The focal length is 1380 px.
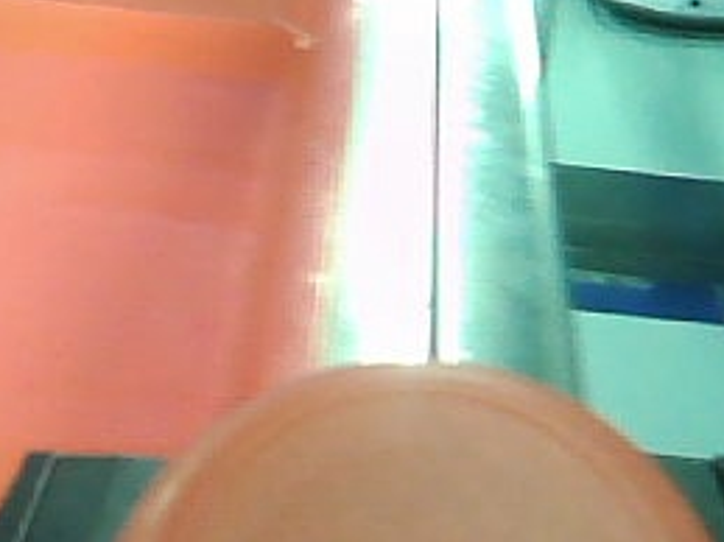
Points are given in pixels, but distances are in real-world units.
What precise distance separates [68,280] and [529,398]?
299mm

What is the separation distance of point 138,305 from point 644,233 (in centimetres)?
71.9

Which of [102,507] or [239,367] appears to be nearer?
[102,507]

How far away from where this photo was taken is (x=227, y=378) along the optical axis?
34.8 cm

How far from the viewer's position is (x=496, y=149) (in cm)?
41.7

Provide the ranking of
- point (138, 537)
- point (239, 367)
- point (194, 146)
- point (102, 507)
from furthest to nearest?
1. point (194, 146)
2. point (239, 367)
3. point (102, 507)
4. point (138, 537)

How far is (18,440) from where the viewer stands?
0.325 metres

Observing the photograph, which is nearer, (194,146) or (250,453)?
(250,453)

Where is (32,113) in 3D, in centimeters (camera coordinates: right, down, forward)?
(-10.8, -5.2, 45.3)

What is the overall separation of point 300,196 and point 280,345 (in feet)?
0.239

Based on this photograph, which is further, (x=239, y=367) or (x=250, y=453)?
(x=239, y=367)

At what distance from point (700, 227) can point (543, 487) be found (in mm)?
964

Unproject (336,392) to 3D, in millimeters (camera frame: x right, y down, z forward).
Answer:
(-2, 8, 91)

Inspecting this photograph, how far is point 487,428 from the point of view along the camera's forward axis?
0.294ft

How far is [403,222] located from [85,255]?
0.090 meters

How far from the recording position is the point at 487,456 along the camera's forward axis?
0.088 m

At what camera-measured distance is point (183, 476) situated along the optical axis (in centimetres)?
8.7

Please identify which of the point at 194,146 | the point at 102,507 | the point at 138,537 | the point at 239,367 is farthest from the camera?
the point at 194,146

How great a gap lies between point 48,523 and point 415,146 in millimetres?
324

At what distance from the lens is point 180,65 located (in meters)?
0.489

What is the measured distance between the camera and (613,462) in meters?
0.089

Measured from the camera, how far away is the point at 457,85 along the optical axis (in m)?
0.452

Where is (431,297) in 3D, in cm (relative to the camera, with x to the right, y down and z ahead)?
(1.8, 0.7, 35.6)
